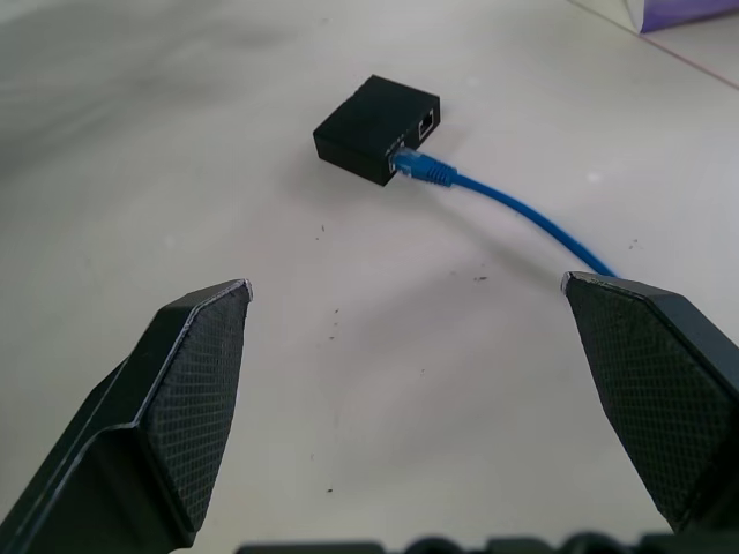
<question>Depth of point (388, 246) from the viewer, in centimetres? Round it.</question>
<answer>Roughly 22 centimetres.</answer>
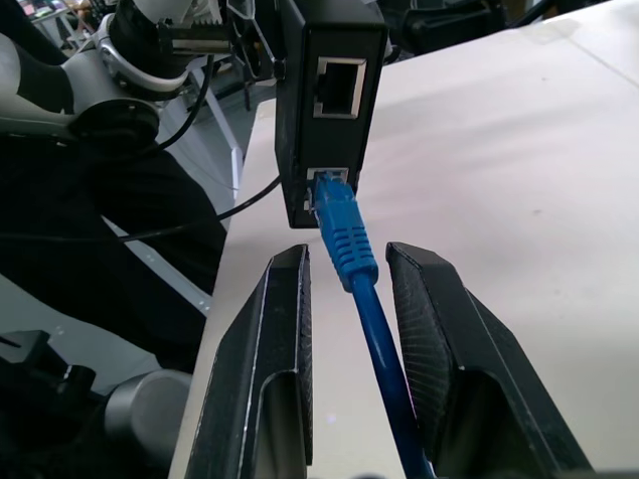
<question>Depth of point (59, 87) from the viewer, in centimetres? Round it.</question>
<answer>Roughly 26 centimetres.</answer>
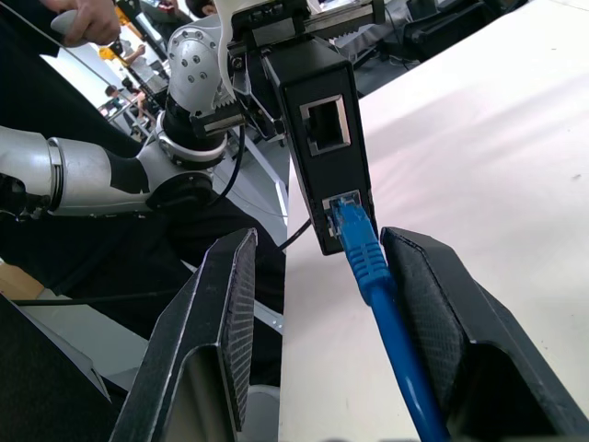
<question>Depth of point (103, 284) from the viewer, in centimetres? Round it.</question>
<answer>Roughly 71 centimetres.</answer>
